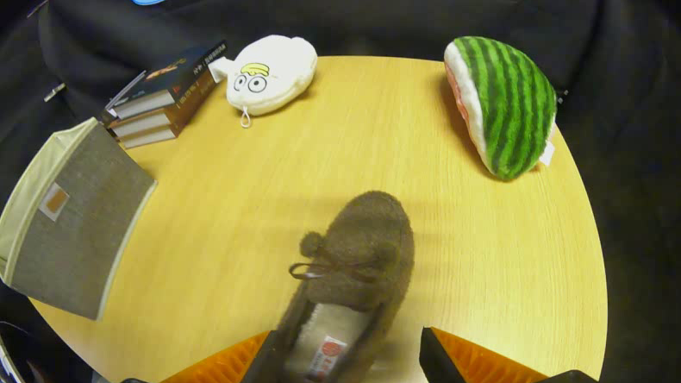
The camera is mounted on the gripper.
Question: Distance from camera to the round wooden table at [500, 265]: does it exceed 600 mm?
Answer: nope

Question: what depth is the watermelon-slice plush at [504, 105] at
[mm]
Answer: 288 mm

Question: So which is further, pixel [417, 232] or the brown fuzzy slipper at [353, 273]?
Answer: pixel [417, 232]

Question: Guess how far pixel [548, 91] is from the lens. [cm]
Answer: 27.5 cm

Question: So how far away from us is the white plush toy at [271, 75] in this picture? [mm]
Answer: 419 mm

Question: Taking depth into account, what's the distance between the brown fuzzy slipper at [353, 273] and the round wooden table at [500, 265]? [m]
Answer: 0.170 m

